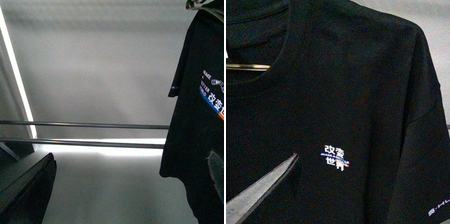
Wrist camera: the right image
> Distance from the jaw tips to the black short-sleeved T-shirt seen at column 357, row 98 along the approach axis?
16.7 cm
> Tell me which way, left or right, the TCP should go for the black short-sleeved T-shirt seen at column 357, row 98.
left
